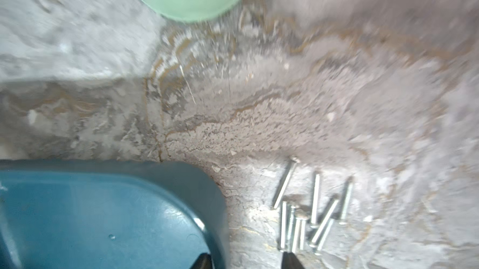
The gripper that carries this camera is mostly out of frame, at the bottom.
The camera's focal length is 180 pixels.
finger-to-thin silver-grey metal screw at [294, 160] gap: 7.3 centimetres
